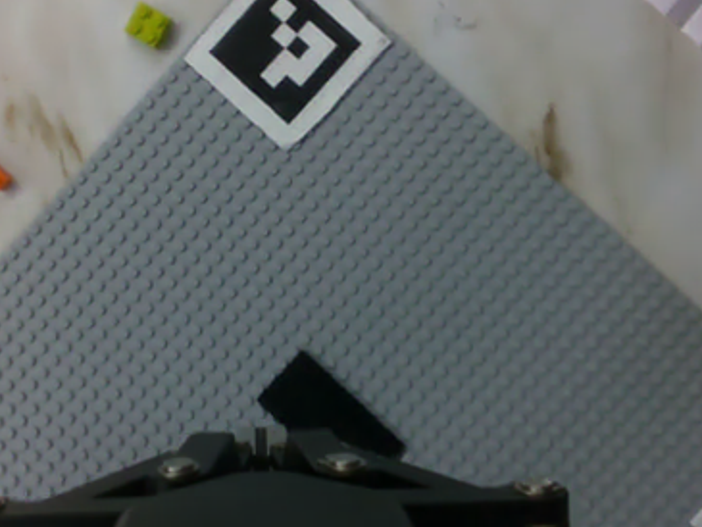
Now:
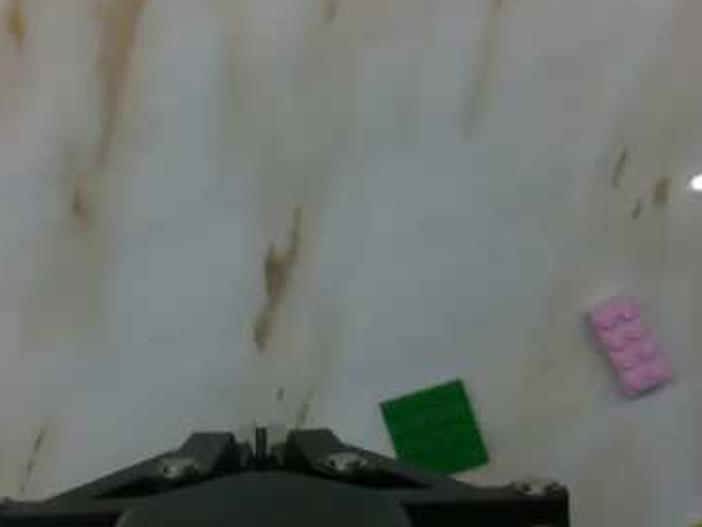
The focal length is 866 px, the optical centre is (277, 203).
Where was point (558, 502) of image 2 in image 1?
on the gripper
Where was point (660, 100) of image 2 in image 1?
out of view
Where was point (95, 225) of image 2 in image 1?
out of view
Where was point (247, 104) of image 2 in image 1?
out of view
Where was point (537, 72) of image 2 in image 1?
out of view
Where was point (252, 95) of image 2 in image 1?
out of view
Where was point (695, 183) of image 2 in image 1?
out of view
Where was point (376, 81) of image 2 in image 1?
out of view
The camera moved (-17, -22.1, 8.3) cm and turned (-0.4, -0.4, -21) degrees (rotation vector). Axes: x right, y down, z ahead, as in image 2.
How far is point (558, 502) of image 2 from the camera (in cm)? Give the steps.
In image 1: it moves with the camera, so can't triangulate
Depth by eye ~ 12.5 cm
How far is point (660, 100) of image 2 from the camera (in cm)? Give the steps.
In image 1: out of view, so can't triangulate
Depth by eye ~ 31.9 cm
